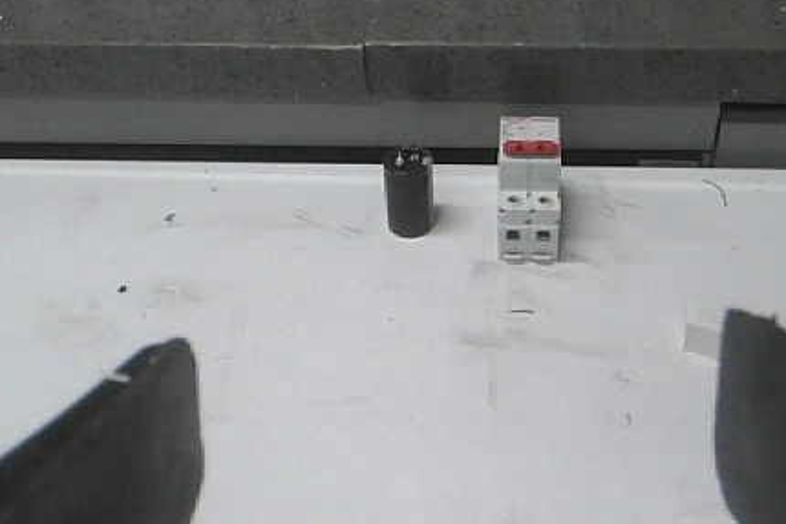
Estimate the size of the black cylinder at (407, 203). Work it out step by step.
Actual span ≈ 5.6 cm
Edge pixels: (407, 146), (407, 236)
Span in pixels = 236 − 146 = 90 px
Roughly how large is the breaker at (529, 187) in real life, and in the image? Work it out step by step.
Actual span ≈ 8.3 cm
Edge pixels: (529, 117), (529, 260)
Span in pixels = 260 − 117 = 143 px
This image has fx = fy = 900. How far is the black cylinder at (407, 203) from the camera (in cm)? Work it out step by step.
Depth = focal length × actual span / span in pixels = 900 × 5.6 / 90 = 56.0 cm
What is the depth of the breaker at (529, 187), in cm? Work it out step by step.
Depth = focal length × actual span / span in pixels = 900 × 8.3 / 143 = 52.2 cm
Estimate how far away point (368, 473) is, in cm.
42.2
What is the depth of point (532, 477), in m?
0.417
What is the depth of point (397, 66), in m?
0.562
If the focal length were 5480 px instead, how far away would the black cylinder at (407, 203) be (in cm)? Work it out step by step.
Depth = focal length × actual span / span in pixels = 5480 × 5.6 / 90 = 341.0 cm
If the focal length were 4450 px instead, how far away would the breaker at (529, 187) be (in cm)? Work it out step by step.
Depth = focal length × actual span / span in pixels = 4450 × 8.3 / 143 = 258.3 cm
